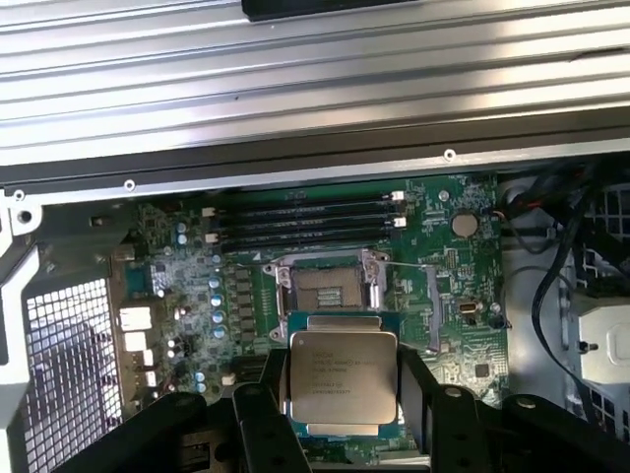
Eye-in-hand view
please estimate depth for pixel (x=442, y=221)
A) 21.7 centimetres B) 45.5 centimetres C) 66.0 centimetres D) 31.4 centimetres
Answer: D
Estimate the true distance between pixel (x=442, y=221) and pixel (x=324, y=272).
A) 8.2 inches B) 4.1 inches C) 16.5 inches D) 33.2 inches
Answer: B
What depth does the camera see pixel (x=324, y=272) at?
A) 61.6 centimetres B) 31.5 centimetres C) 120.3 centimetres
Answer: B
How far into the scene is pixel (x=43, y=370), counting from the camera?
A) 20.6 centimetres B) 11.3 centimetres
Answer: A
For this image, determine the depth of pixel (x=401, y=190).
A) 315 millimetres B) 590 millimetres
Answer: A
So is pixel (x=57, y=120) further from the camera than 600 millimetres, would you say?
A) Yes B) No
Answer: B
